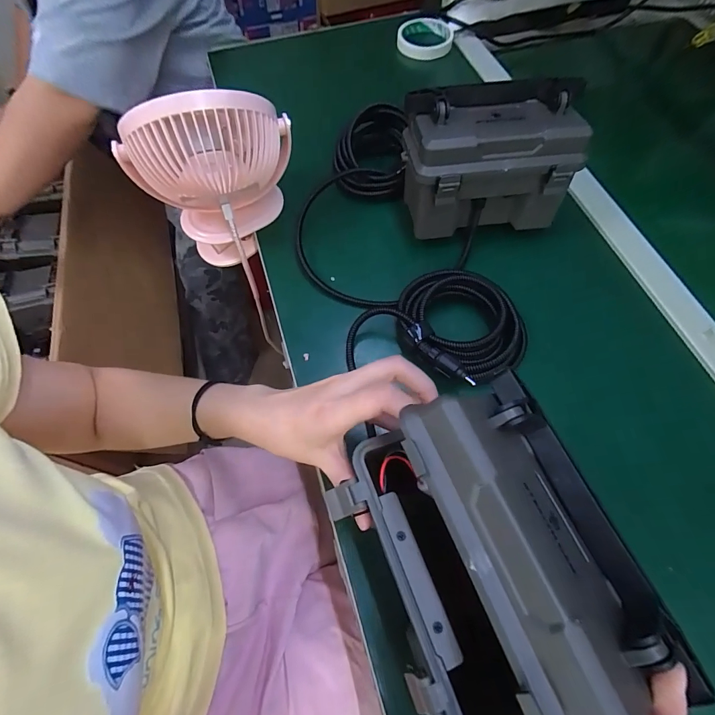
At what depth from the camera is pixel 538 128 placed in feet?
1.207

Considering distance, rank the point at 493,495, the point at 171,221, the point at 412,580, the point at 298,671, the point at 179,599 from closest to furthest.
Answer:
the point at 493,495
the point at 412,580
the point at 179,599
the point at 298,671
the point at 171,221

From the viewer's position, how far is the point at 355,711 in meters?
0.372

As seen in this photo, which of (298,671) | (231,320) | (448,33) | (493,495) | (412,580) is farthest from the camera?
(231,320)

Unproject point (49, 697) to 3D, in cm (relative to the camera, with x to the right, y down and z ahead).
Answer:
(-13.5, 15.0, 16.9)

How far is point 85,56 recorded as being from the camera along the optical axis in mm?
493

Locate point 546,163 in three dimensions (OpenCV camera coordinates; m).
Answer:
(0.185, -0.190, 0.377)

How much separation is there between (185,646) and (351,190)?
497 mm

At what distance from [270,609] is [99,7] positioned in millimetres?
752

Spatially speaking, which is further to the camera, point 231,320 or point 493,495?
point 231,320

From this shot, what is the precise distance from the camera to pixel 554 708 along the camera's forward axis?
0.158m

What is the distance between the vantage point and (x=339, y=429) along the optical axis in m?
0.261

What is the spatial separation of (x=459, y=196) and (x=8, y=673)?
45.6cm

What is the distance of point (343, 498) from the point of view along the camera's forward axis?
0.860 ft

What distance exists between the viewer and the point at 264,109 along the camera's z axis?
0.368 m

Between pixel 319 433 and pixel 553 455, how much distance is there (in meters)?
0.146

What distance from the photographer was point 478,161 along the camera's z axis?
1.218 ft

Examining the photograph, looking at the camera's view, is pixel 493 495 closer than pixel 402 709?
Yes

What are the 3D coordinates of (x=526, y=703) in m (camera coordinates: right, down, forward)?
(0.070, 0.144, 0.160)

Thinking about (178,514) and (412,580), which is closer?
(412,580)

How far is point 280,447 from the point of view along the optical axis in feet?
0.942

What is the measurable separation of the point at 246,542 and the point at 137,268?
25.88 inches

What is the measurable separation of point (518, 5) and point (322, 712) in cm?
102.5
